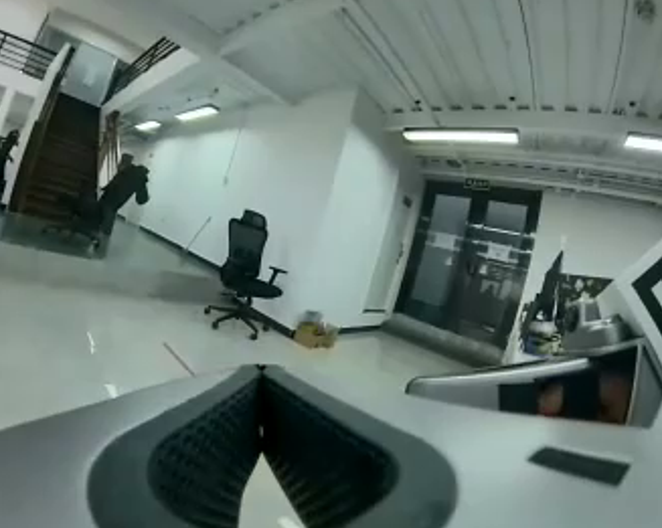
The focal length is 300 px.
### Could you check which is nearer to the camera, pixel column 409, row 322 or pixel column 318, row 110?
pixel column 318, row 110

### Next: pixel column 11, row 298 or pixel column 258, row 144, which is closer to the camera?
pixel column 11, row 298

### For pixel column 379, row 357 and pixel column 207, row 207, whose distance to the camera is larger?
pixel column 207, row 207

